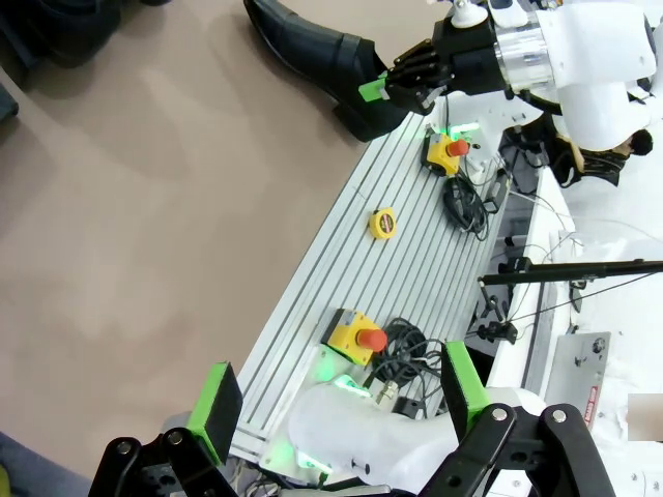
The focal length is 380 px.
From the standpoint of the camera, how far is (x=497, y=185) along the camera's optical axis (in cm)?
103.8

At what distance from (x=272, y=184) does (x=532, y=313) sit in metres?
0.906

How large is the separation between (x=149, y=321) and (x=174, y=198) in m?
0.133

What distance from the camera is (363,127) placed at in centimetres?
50.4

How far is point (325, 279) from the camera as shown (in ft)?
2.217

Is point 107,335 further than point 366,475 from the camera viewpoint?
No

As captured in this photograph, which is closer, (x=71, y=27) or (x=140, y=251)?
(x=71, y=27)

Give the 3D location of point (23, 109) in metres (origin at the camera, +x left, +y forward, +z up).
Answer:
(0.314, 0.265, 0.148)

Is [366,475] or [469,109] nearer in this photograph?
[366,475]

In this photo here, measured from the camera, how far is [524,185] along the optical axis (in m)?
2.930

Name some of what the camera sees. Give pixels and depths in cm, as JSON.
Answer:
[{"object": "shoe", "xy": [311, 57], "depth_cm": 42.3}, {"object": "grooved aluminium rail", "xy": [352, 280], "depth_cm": 71.5}]

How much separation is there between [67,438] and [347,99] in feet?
1.704

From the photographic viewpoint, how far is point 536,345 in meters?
1.012

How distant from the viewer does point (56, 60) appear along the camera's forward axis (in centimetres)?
23.6

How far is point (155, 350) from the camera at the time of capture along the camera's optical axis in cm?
35.6

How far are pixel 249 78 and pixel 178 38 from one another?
106 mm

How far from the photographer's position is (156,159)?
14.33 inches

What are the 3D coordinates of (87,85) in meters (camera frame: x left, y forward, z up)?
(0.261, 0.310, 0.180)
